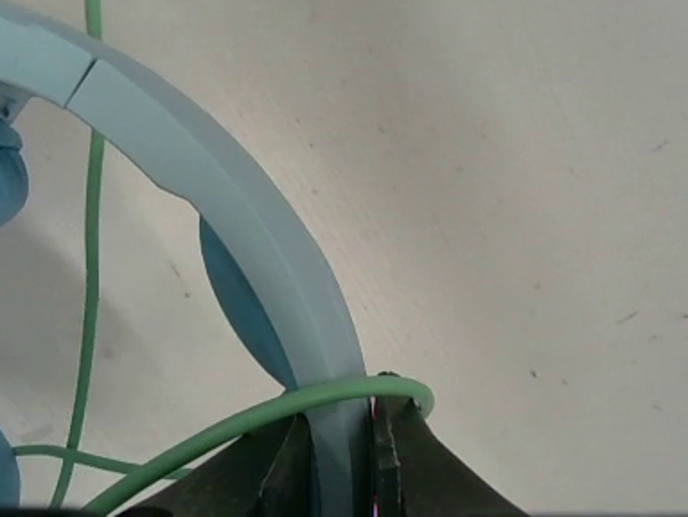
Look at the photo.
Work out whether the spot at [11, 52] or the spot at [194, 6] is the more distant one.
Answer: It's the spot at [194, 6].
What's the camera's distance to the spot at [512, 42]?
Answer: I'd estimate 38.9 cm.
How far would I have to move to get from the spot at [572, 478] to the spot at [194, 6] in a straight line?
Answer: Best guess: 33.9 cm.
